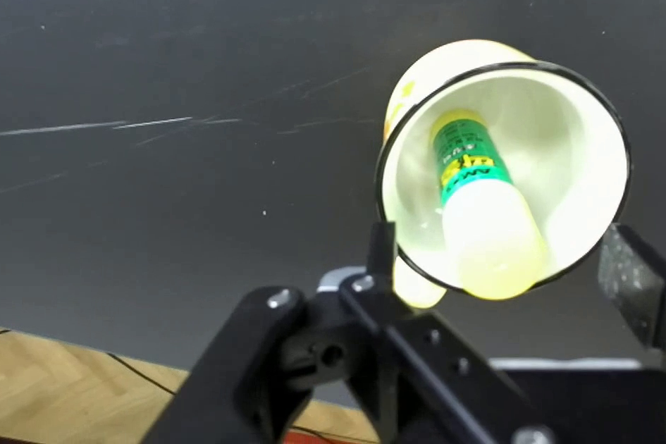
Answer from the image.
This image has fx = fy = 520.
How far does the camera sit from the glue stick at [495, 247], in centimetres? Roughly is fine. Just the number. 17
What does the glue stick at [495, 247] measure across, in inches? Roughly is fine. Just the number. 1
